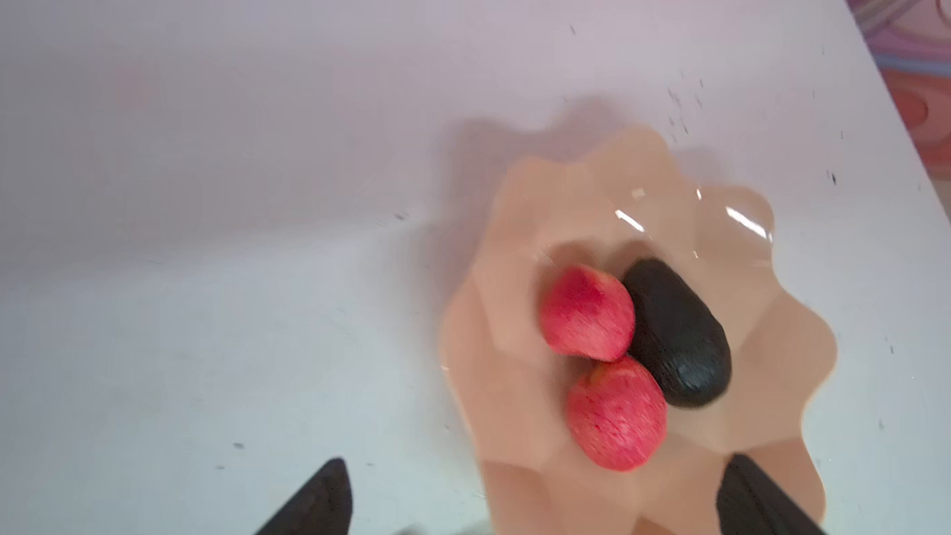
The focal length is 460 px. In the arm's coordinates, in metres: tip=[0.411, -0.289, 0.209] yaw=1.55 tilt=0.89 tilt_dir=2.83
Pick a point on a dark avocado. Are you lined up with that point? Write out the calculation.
Dark avocado: at (680, 343)
Going straight down, the gripper lands at: (418, 445)
Offset right in the image ≈ 0.143 m
Offset up in the image ≈ 0.051 m
Image right, in the arm's axes = (cos(yaw), sin(yaw)) = (cos(1.55), sin(1.55)) = (0.021, 1.000)
Image up, in the arm's axes = (-sin(yaw), cos(yaw)) = (-1.000, 0.021)
Move = offset right × image right + offset up × image up = 0.143 × (0.021, 1.000) + 0.051 × (-1.000, 0.021) = (-0.048, 0.144) m
Target = tip + move = (0.411, -0.289) + (-0.048, 0.144) = (0.363, -0.145) m
Distance to move = √((-0.048)² + 0.144²) = 0.152 m
Lined up (within 0.02 m)? 0.152 ≥ 0.02, so no
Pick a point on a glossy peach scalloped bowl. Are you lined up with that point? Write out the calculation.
Glossy peach scalloped bowl: at (621, 529)
Going straight down, the gripper lands at: (418, 445)
Offset right in the image ≈ 0.111 m
Offset up in the image ≈ -0.043 m
Image right, in the arm's axes = (cos(yaw), sin(yaw)) = (cos(1.55), sin(1.55)) = (0.021, 1.000)
Image up, in the arm's axes = (-sin(yaw), cos(yaw)) = (-1.000, 0.021)
Move = offset right × image right + offset up × image up = 0.111 × (0.021, 1.000) + (-0.043) × (-1.000, 0.021) = (0.045, 0.110) m
Target = tip + move = (0.411, -0.289) + (0.045, 0.110) = (0.456, -0.179) m
Distance to move = √(0.045² + 0.110²) = 0.119 m
Lined up (within 0.02 m)? 0.119 ≥ 0.02, so no
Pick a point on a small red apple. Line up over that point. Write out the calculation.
Small red apple: at (617, 413)
Going straight down, the gripper lands at: (418, 445)
Offset right in the image ≈ 0.100 m
Offset up in the image ≈ 0.014 m
Image right, in the arm's axes = (cos(yaw), sin(yaw)) = (cos(1.55), sin(1.55)) = (0.021, 1.000)
Image up, in the arm's axes = (-sin(yaw), cos(yaw)) = (-1.000, 0.021)
Move = offset right × image right + offset up × image up = 0.100 × (0.021, 1.000) + 0.014 × (-1.000, 0.021) = (-0.012, 0.100) m
Target = tip + move = (0.411, -0.289) + (-0.012, 0.100) = (0.399, -0.189) m
Distance to move = √((-0.012)² + 0.100²) = 0.101 m
Lined up to begin with (within 0.02 m)? 0.101 ≥ 0.02, so no
